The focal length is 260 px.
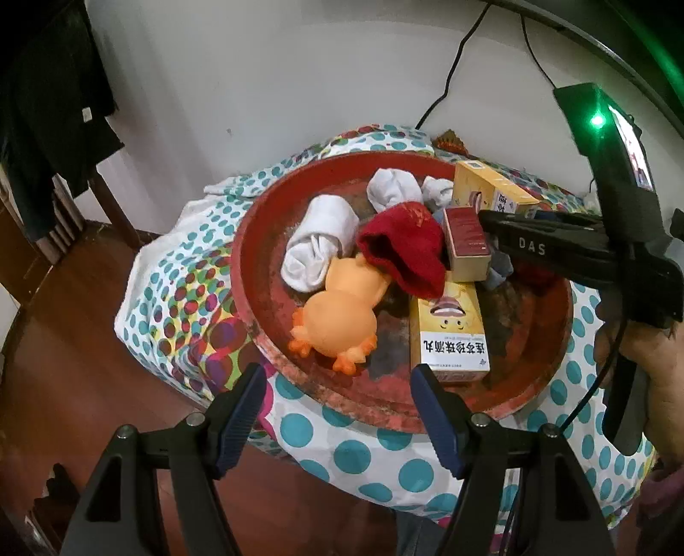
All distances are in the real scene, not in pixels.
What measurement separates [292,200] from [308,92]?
31.5cm

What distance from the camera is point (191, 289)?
0.36 metres

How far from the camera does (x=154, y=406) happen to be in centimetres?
76.9

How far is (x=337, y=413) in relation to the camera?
0.549ft

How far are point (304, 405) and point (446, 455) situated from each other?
12.2 cm

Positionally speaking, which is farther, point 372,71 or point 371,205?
point 372,71

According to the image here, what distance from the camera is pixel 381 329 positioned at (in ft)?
0.67

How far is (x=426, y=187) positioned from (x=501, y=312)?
6.33 inches

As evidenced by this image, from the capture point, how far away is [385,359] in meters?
0.19

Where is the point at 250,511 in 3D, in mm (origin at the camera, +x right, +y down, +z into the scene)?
(-273, 679, 580)

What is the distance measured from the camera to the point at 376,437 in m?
0.16

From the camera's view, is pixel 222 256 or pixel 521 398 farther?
pixel 222 256

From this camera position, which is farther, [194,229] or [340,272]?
[194,229]

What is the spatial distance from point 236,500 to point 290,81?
1127mm

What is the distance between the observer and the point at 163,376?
0.38 metres

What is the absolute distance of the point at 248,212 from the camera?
235 millimetres

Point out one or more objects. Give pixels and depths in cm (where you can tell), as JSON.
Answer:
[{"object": "yellow box", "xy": [449, 337], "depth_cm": 16.4}, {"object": "dark red box", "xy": [465, 239], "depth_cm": 17.1}, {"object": "wooden floor", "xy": [64, 385]}, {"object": "round red tray", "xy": [256, 299]}, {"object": "polka-dot cloth", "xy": [351, 453], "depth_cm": 15.1}, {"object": "orange rubber duck", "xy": [337, 321], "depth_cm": 16.0}]

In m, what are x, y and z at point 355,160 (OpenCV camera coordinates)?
(0.024, -0.173, 0.306)
